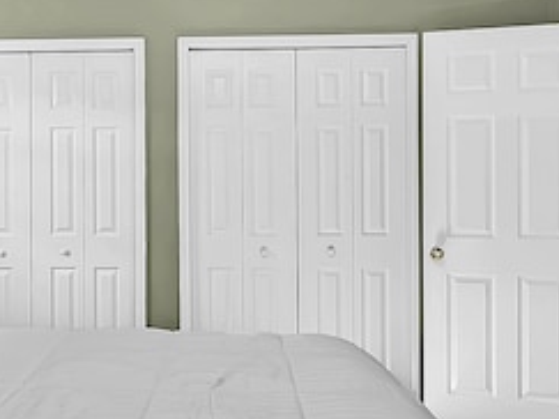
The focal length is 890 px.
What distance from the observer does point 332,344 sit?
2.92m

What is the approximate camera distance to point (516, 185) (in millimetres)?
4582

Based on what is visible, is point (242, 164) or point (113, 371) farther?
point (242, 164)

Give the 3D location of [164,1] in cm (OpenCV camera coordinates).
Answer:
(-63, -112, 485)

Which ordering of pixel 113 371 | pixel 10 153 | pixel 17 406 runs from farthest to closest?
pixel 10 153 > pixel 113 371 > pixel 17 406

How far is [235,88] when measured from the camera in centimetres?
483

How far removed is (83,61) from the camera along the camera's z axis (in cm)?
480

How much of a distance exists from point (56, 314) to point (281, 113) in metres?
1.64

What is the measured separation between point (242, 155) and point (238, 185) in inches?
6.4

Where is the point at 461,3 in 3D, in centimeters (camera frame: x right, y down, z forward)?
(94, -108, 494)

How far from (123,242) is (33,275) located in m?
0.53

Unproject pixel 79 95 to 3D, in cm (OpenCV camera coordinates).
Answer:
(-109, -62, 480)

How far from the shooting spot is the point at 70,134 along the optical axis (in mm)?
4798

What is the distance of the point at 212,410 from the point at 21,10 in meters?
3.41

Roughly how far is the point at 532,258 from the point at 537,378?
588mm

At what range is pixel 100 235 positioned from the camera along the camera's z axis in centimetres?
481

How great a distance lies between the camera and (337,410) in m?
2.06

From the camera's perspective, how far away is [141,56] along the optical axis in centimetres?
482

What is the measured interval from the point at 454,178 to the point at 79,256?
2012mm

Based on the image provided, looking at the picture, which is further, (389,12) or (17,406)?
(389,12)

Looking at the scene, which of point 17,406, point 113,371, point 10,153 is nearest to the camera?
point 17,406

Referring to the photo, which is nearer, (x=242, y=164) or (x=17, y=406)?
(x=17, y=406)

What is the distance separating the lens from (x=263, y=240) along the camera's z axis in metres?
4.84
